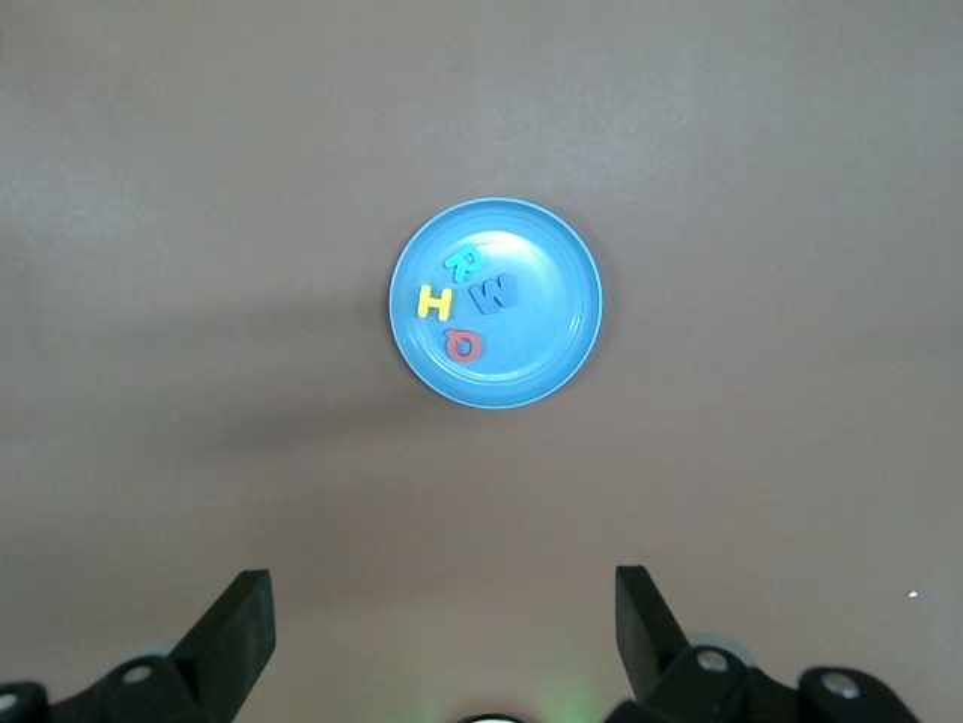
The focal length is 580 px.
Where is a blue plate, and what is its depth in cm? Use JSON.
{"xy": [497, 286], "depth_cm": 55.0}
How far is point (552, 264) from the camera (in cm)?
54.6
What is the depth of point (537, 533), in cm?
62.2
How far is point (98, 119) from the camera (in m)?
0.517
